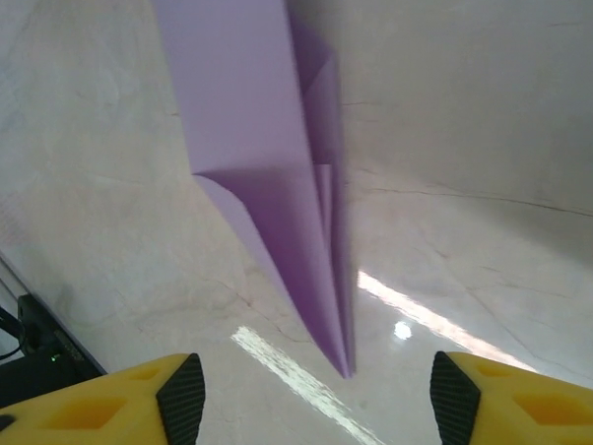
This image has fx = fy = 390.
Question: What up/down adjustment of the end effector, in its own frame, centers it on the paper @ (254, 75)?
[a] 0.057 m down [b] 0.057 m up
Answer: [b] 0.057 m up

Question: The paper sideways from the fingers: how far?
[a] 0.028 m to the right [b] 0.028 m to the left
Answer: [b] 0.028 m to the left

Question: Looking down the gripper's axis, how far ahead of the tips is the paper?
[a] 0.083 m [b] 0.179 m [c] 0.263 m [d] 0.122 m
Answer: [d] 0.122 m

